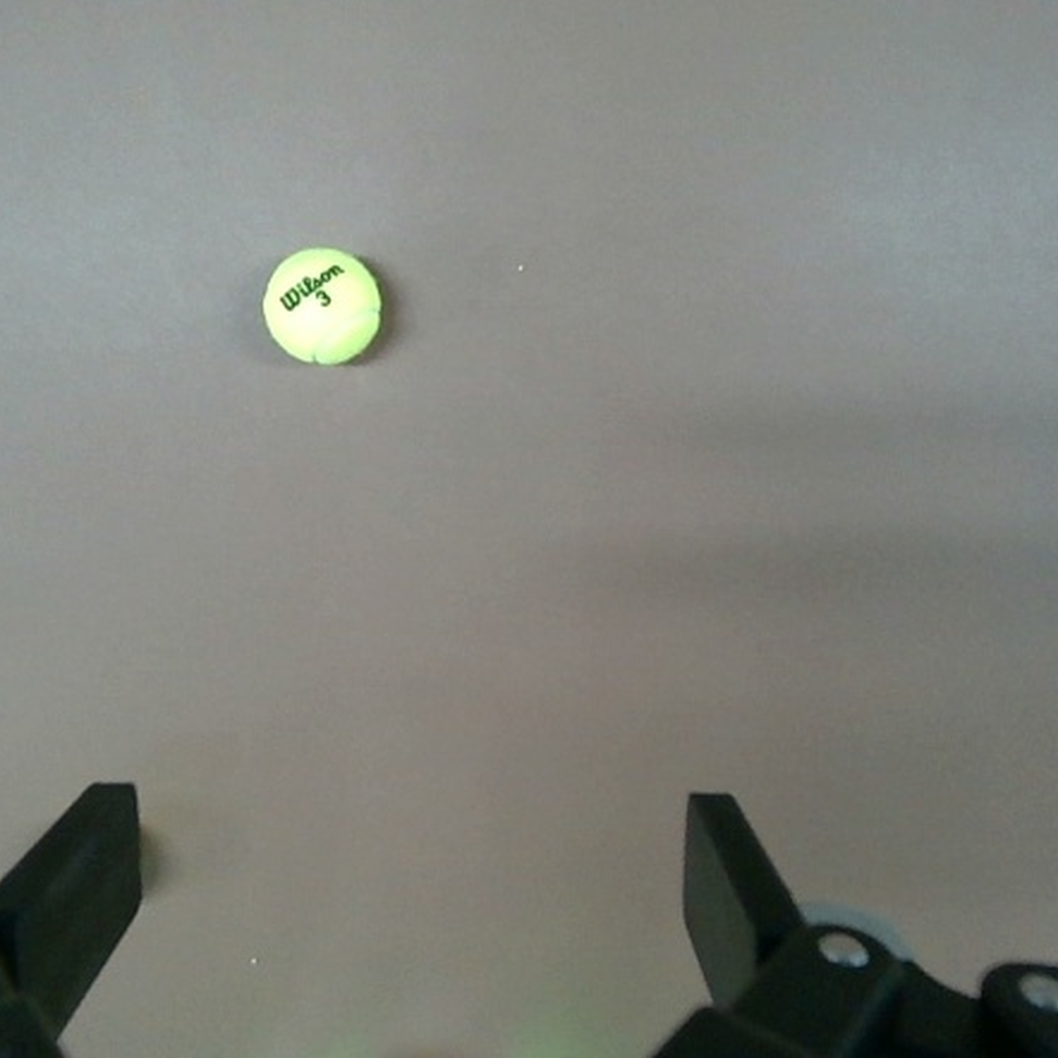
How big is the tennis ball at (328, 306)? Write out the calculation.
Actual span ≈ 6.7 cm
Edges: (264, 306), (379, 306)
Apparent span = 379 - 264 = 115 px
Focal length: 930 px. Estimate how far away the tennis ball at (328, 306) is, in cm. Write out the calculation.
Distance from the camera = focal length · actual span / apparent span = 930 · 6.7 / 115 = 54.2 cm
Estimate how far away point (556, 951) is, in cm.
67.1
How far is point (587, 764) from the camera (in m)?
0.64
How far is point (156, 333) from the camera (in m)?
0.60
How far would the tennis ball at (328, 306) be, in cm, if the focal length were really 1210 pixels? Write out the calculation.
Distance from the camera = focal length · actual span / apparent span = 1210 · 6.7 / 115 = 70.5 cm
